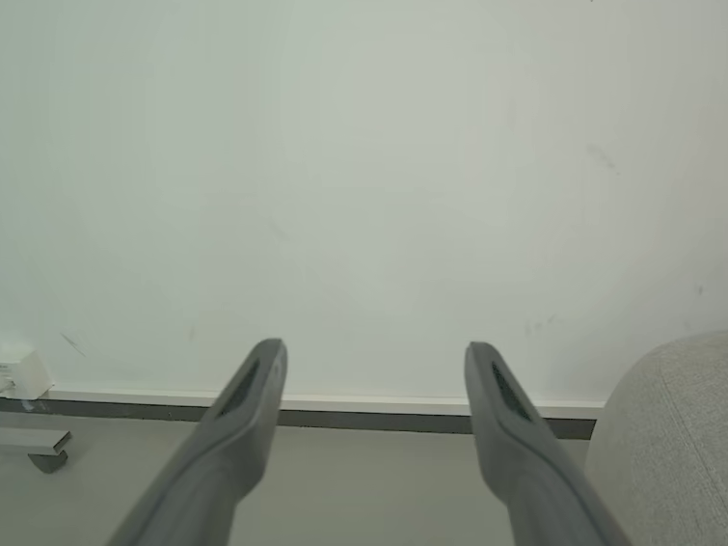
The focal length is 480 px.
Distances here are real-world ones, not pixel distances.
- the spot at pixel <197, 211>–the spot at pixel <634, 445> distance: 62.5 cm
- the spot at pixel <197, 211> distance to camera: 70.8 cm
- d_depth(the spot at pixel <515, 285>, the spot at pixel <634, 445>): 30.2 cm
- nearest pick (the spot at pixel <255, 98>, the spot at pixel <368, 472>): the spot at pixel <255, 98>
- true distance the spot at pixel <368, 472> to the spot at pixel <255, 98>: 56.3 cm
